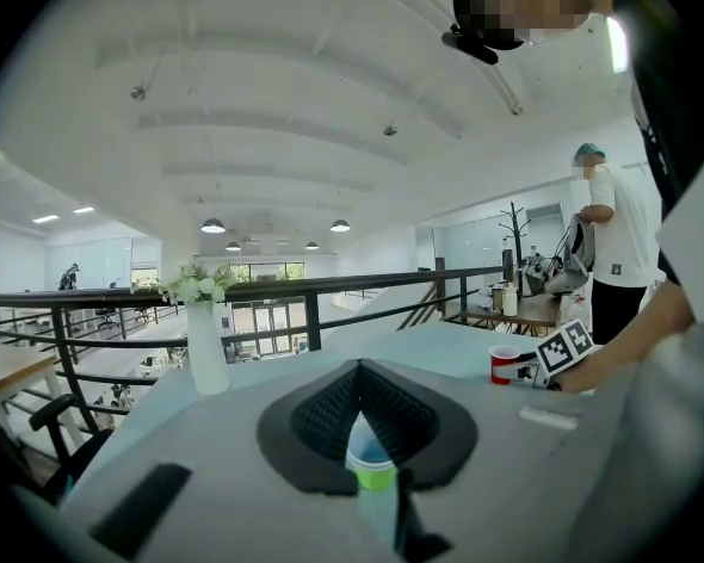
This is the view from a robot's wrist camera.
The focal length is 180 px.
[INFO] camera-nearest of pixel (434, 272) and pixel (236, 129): pixel (434, 272)
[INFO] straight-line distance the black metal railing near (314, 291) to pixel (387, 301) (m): 2.34
